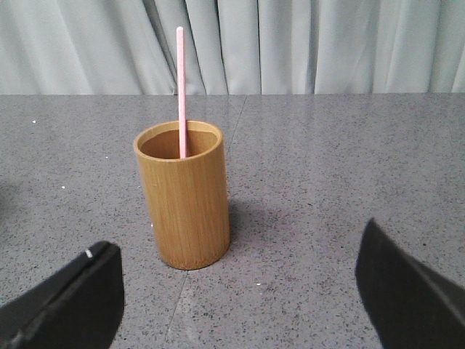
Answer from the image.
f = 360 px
To face the pale pink chopstick head-on, the hand should translate 52 mm left and 70 mm up.
I need to move sideways to line up with the bamboo cylinder, and the move is 43 mm left.
To be level with the bamboo cylinder, the gripper must still advance 182 mm.
Ignoring sideways offset, the pale pink chopstick is ahead of the fingertips along the gripper's axis by 262 mm.
